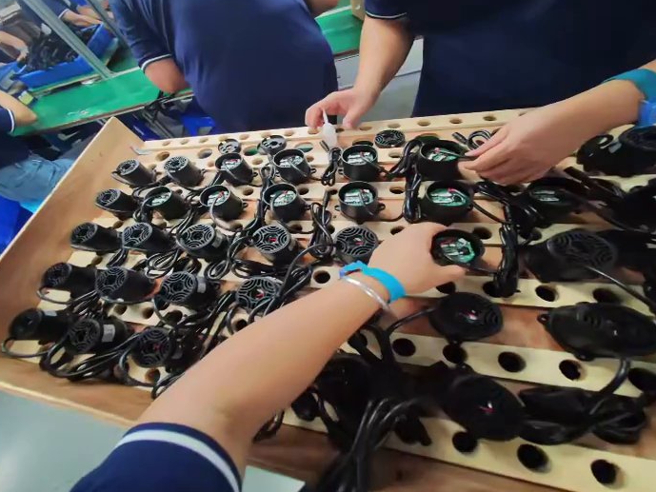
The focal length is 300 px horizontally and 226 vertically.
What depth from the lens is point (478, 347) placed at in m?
0.405

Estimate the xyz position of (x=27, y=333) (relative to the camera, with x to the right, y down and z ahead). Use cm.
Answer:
(-45.1, 17.6, 41.5)

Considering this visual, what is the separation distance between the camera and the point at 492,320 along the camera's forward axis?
13.90 inches

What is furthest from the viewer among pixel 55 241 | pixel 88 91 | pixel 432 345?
pixel 88 91

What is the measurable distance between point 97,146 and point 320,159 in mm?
477

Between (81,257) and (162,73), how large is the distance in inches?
25.01

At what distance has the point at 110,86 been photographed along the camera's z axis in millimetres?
1118

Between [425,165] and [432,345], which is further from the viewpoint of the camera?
[425,165]

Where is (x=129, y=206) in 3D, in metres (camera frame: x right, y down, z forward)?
(-0.402, -0.105, 0.543)

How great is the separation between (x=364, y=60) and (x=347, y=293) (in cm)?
58.3

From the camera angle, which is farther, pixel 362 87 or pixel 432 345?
pixel 362 87

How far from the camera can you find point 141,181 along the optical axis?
0.559 meters

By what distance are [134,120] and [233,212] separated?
1.788 metres

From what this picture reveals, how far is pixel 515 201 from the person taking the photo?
43.5 centimetres

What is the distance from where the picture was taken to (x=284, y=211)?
1.634 feet

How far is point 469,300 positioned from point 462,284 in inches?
2.68

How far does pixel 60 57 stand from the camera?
3.266 feet

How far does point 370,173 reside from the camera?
0.509 m

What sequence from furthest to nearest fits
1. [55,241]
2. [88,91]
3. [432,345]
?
[88,91]
[55,241]
[432,345]

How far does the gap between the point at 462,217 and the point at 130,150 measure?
2.414ft

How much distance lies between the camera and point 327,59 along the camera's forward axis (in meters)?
0.622

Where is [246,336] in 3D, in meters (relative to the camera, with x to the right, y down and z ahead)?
(-0.065, 0.091, 0.243)
